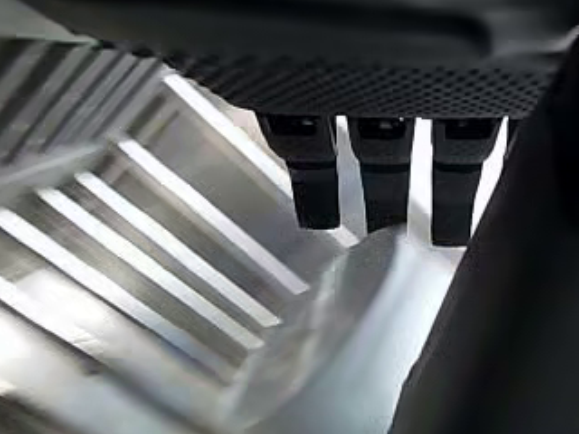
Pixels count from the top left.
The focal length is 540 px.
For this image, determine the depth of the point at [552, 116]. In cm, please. The camera is 4.4cm from the point at [552, 116].
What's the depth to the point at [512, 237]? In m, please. Close to 0.046m.
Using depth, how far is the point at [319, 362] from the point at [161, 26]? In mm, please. About 73mm apart.
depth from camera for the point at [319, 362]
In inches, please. Approximately 4.4in.
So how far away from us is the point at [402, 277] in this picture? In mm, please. I'd say 109mm.
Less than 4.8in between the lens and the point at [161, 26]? yes
